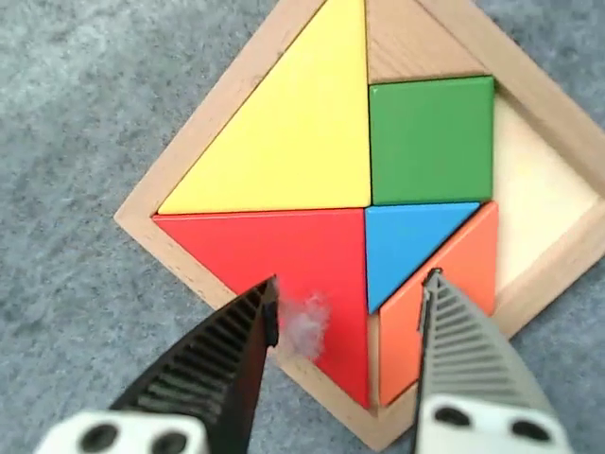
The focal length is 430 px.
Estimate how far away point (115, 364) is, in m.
0.158
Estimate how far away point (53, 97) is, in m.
0.142
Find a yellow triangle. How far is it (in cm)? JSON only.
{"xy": [293, 150], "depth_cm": 13.0}
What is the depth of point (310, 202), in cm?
13.2
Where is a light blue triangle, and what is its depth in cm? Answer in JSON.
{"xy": [404, 234], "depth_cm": 13.1}
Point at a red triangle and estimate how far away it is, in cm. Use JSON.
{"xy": [314, 248], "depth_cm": 13.4}
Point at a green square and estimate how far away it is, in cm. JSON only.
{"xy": [431, 127], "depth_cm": 12.5}
